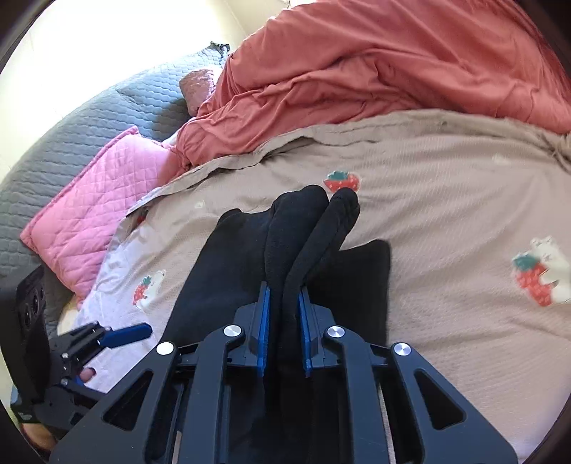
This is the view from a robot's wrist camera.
Can you see the black garment? -> Yes
